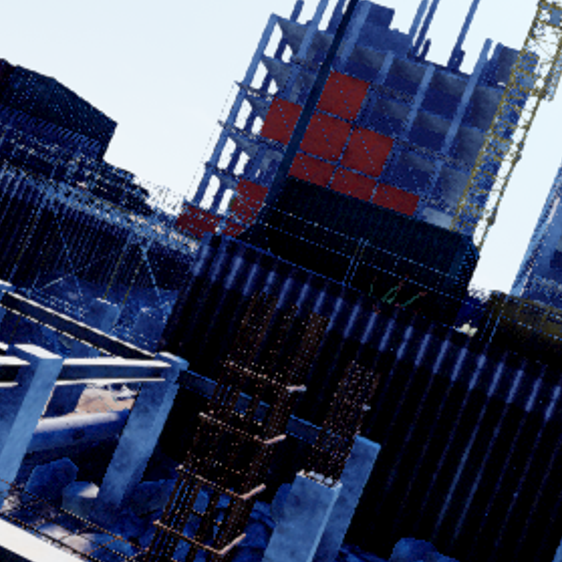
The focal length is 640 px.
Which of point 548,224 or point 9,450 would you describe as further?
point 548,224

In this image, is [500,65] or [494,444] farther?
[500,65]

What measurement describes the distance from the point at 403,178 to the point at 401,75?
33.2 ft

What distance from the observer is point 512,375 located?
15593mm

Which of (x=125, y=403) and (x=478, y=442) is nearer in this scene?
(x=478, y=442)

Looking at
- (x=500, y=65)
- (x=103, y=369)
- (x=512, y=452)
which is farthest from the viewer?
(x=500, y=65)

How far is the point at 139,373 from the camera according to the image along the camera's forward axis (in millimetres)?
14424

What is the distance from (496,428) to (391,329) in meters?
3.64

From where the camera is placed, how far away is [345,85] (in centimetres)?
5804

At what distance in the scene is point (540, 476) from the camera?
49.4ft

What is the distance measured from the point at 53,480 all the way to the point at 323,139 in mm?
45674

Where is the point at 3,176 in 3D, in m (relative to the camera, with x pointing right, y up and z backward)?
(-11.00, 4.18, -28.25)

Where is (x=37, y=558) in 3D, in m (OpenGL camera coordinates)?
(-1.73, -2.02, -4.88)

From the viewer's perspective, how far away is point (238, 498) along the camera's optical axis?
14.4 ft

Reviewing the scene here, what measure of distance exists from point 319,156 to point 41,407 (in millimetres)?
49106

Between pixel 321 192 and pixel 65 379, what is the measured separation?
990 centimetres

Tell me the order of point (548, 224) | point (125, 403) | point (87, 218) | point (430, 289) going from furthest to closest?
point (87, 218) > point (548, 224) > point (125, 403) > point (430, 289)

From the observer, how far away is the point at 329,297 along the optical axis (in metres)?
17.2

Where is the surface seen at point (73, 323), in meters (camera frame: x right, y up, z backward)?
(-4.91, -1.06, -16.51)

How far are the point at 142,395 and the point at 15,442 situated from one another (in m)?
4.81

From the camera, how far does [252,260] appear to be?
17.9 meters

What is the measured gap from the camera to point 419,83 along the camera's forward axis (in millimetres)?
62445

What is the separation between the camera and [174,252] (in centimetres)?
4355
